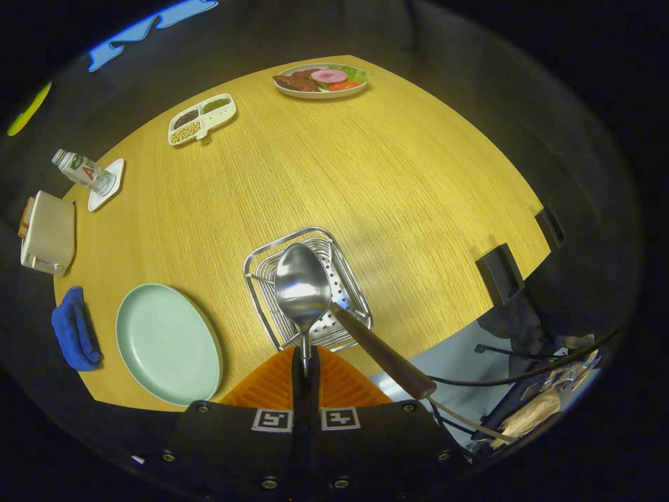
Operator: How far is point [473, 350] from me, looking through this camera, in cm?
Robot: 98.9 cm.
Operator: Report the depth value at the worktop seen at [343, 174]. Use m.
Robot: 0.292 m.
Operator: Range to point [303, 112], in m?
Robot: 0.338 m.
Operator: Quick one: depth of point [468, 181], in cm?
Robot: 28.7 cm.
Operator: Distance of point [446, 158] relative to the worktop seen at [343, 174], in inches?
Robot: 7.0 in.
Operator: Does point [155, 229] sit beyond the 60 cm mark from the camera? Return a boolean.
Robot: False
